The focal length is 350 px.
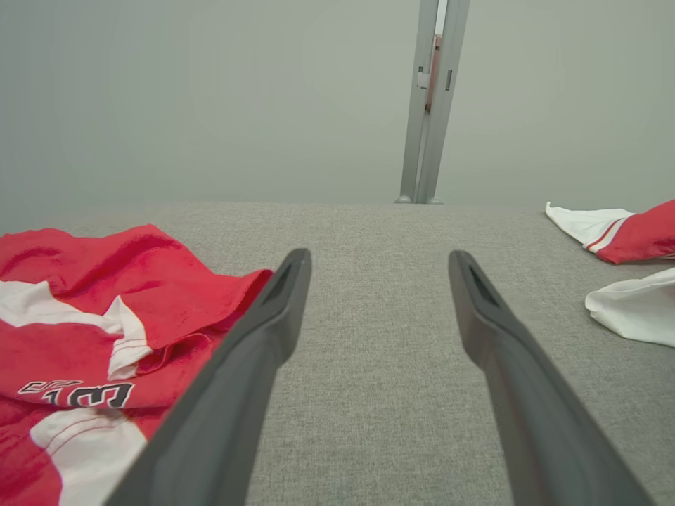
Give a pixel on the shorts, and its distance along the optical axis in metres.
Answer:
[59,301], 0.251 metres

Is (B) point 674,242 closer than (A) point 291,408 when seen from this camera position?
No

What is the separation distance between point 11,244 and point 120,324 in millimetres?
148

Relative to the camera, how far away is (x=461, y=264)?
0.10 metres

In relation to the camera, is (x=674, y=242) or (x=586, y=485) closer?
(x=586, y=485)

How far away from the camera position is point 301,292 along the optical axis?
0.09 metres

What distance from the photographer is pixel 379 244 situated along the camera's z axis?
34.3cm

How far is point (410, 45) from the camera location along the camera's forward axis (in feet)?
1.95

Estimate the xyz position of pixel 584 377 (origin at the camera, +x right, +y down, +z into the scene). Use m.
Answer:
(0.164, 0.083, 0.213)

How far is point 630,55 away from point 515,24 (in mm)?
253

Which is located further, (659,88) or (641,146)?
(641,146)

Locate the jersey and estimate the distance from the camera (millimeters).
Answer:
(672, 224), 299 millimeters

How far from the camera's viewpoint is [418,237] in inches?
14.14

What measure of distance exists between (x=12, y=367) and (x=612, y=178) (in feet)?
3.30

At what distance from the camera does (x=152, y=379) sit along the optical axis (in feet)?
0.62

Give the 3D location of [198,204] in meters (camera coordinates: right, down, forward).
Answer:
(-0.171, -0.061, 0.442)

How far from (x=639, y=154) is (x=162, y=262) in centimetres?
95.2

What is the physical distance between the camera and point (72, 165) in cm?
71.7

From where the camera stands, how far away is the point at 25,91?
2.084 feet
